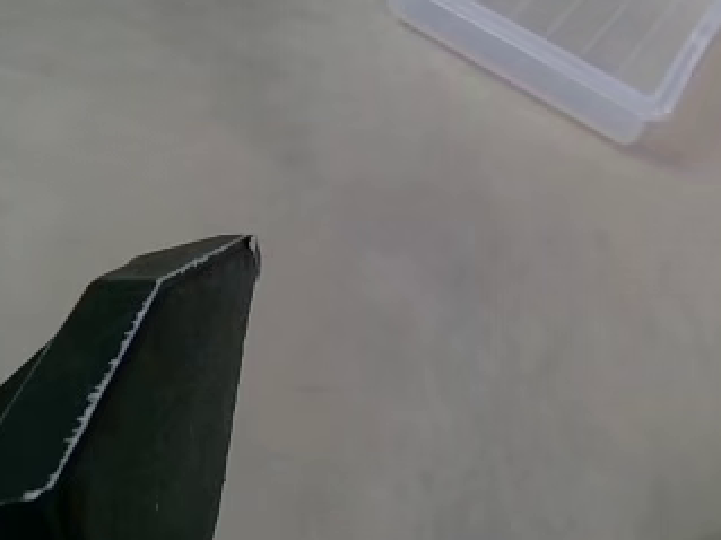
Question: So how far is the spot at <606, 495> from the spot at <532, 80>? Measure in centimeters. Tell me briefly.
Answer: The distance from the spot at <606, 495> to the spot at <532, 80> is 12 centimeters.

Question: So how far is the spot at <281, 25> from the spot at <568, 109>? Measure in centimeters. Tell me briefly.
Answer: The distance from the spot at <281, 25> to the spot at <568, 109> is 9 centimeters.

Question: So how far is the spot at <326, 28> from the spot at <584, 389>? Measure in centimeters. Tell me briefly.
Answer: The distance from the spot at <326, 28> to the spot at <584, 389> is 14 centimeters.

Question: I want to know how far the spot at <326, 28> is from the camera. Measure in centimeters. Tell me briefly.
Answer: The spot at <326, 28> sits 28 centimeters from the camera.

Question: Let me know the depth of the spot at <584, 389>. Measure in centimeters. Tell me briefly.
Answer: Relative to the camera, the spot at <584, 389> sits at a depth of 22 centimeters.

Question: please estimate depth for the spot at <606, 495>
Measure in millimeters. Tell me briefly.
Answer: The estimated depth of the spot at <606, 495> from the camera is 205 millimeters.

